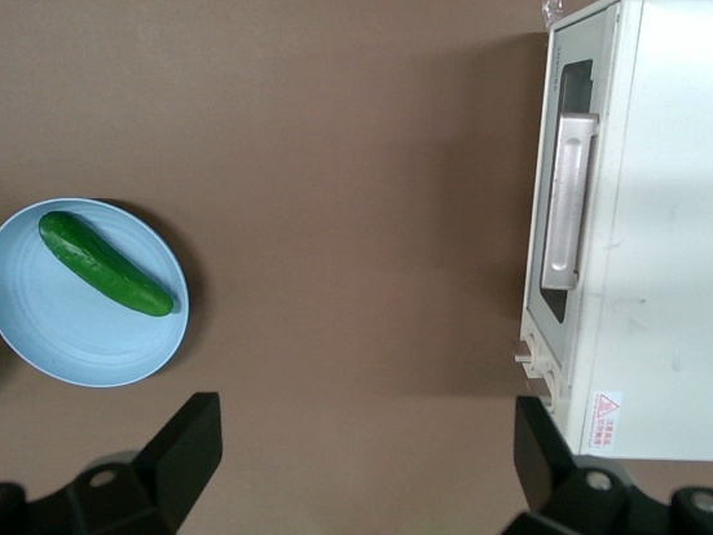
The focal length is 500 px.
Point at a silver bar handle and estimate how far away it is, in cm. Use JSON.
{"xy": [576, 127], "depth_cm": 35.7}
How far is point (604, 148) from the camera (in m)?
0.346
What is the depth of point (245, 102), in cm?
52.9
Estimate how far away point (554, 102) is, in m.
0.486
